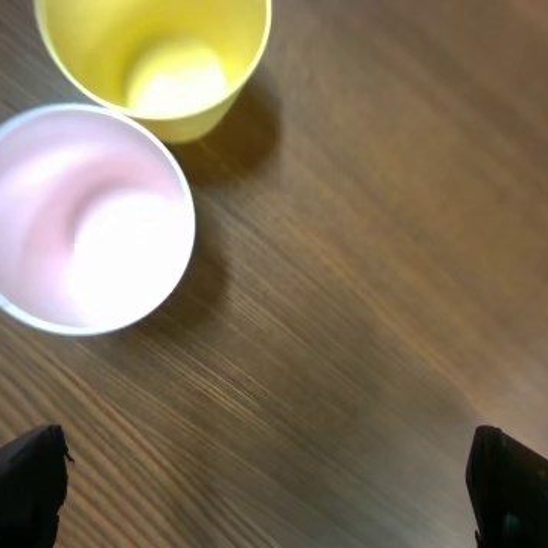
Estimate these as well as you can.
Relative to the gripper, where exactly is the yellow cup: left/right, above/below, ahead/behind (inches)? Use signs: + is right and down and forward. -2.2, -2.5, +7.9
